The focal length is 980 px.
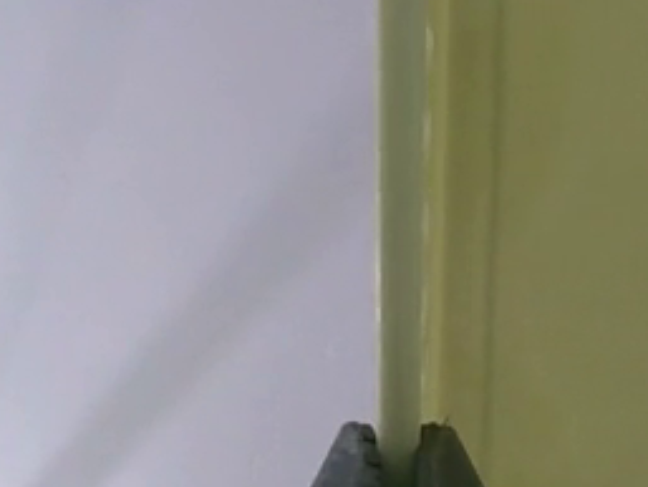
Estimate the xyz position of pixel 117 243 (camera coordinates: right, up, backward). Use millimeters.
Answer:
(-165, -1, -814)

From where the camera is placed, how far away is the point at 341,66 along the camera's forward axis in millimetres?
748

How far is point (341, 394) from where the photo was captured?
83.4 cm

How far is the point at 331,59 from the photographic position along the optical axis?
74.7 centimetres

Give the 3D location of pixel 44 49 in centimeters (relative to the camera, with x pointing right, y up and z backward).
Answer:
(-20.8, 14.4, -76.8)

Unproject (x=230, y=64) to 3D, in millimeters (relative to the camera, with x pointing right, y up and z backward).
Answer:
(-68, 133, -760)

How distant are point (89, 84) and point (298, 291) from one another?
0.742ft

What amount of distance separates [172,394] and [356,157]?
10.49 inches

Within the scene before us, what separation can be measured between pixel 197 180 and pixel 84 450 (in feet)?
0.91

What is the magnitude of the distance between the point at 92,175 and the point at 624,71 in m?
0.65

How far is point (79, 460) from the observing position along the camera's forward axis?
2.924ft

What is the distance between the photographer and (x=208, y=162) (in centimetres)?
78.5

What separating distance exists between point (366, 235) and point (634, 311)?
58.0cm

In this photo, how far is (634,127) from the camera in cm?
20.0

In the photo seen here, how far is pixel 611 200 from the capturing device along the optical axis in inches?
7.98

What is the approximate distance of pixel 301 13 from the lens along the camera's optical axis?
741 mm

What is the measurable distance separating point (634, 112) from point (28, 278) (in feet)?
2.33

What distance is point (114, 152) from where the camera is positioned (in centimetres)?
78.9
